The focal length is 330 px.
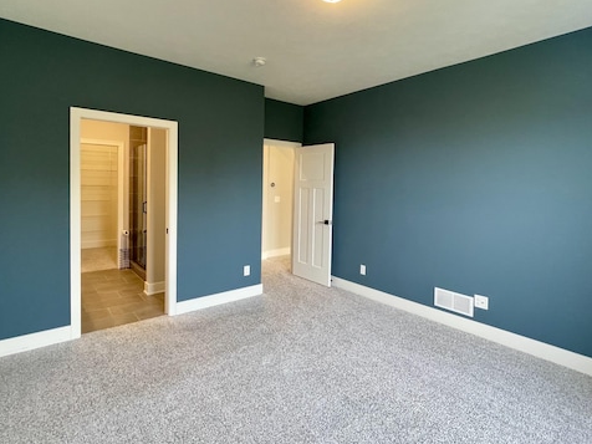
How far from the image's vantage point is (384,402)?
7.62 feet

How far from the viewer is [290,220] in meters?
6.81

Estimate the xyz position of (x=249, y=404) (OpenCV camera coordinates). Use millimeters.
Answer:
(-299, 1177, 2290)

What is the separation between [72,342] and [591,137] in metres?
4.67

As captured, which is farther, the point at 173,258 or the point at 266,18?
the point at 173,258

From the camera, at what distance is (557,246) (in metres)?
2.75

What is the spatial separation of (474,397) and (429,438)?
23.5 inches

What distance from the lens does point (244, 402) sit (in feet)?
7.59

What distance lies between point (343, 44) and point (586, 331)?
312cm

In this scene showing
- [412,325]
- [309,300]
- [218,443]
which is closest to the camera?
[218,443]

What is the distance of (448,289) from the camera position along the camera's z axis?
3526 millimetres

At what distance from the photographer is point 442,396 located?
2387 millimetres

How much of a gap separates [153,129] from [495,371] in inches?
177

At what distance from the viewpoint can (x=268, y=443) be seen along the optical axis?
1.97 m

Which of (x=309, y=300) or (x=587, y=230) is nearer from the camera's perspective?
(x=587, y=230)

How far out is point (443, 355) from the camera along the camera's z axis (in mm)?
2951

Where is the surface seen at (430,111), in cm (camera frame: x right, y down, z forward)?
(151, -124, 355)

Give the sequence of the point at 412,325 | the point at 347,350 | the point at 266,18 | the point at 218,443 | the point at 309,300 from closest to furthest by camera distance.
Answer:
the point at 218,443 → the point at 266,18 → the point at 347,350 → the point at 412,325 → the point at 309,300

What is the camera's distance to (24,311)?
2.92 m

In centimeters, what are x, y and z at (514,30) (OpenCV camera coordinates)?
(177, -156, 251)

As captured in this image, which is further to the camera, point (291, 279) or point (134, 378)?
point (291, 279)

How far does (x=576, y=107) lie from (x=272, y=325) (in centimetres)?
333

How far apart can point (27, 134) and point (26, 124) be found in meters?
0.08
